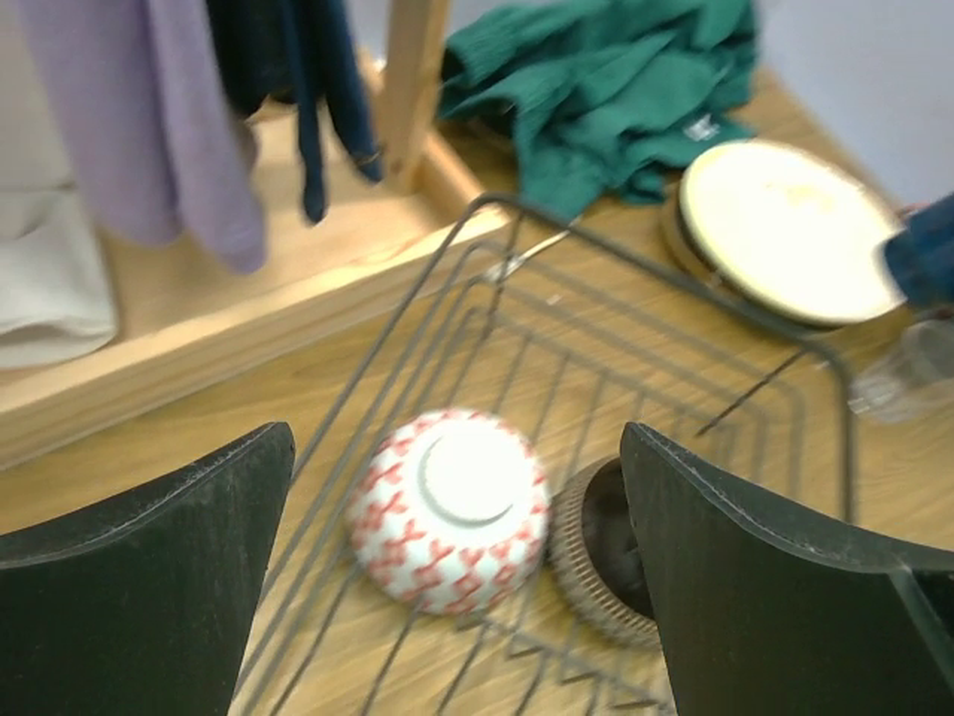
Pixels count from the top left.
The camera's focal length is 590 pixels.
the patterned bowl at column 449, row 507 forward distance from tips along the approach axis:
48mm
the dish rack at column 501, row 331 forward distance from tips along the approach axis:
226mm
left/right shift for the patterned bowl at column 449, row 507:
9mm to the left
